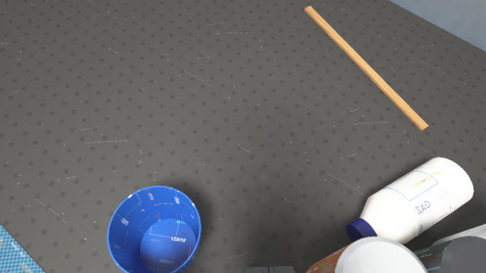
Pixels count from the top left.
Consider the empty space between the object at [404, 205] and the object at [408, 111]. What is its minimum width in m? 0.056
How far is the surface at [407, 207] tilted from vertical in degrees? 89
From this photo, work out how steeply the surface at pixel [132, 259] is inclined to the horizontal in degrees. 83
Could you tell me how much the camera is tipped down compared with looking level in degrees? 62
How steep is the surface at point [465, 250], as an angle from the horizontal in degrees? 0
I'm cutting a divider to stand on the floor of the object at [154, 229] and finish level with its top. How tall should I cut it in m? 0.075
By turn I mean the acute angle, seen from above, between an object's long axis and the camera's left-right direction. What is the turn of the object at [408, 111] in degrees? 58
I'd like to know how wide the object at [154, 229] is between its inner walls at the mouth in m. 0.071
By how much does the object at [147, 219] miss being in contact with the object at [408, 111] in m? 0.291
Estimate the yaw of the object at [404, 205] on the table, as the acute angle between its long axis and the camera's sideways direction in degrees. 30
